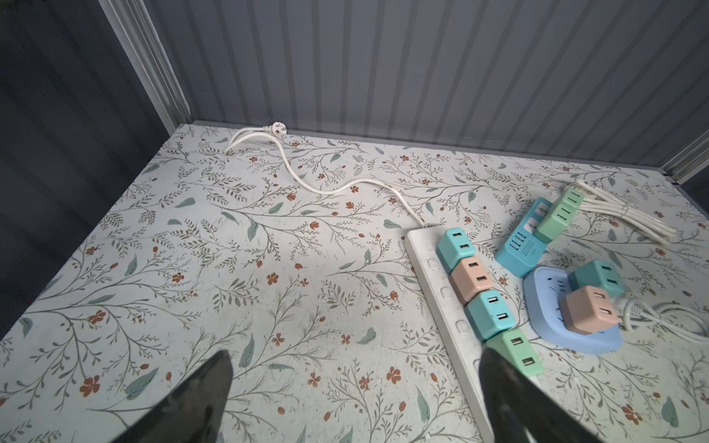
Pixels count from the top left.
Input: When handing tools across in bottom-to-top image order, which of the blue socket block at pixel (520, 253) or the white power strip passes over first?
Output: the white power strip
Input: Rotating the picture 90 degrees counterclockwise, which would sit farther right, the teal adapter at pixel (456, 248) or the white power strip?
Output: the white power strip
